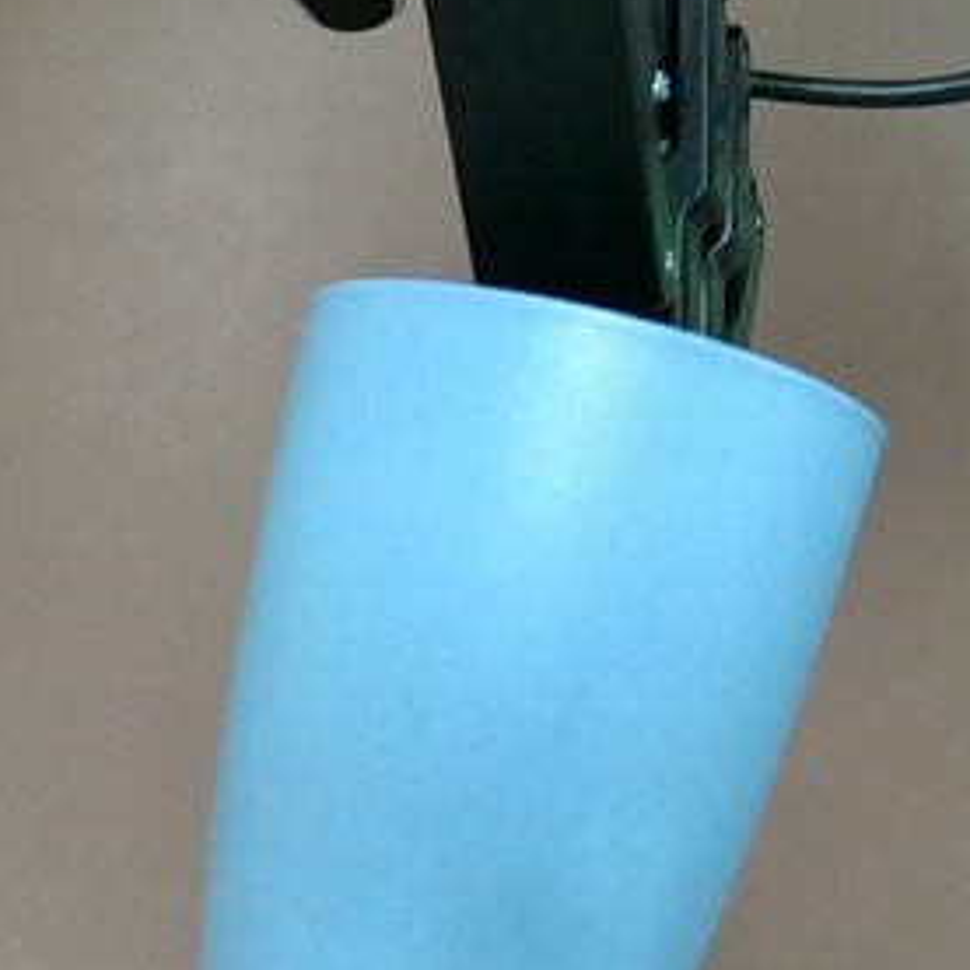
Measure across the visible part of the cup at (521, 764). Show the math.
Actual size ~ 7.0 cm
Edges: (233, 692), (756, 823)
Apparent size = sqrt((756 - 233)**2 + (823 - 692)**2) = 539 px
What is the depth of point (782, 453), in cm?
15.6
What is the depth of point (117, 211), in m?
0.672
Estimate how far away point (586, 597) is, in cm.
15.3
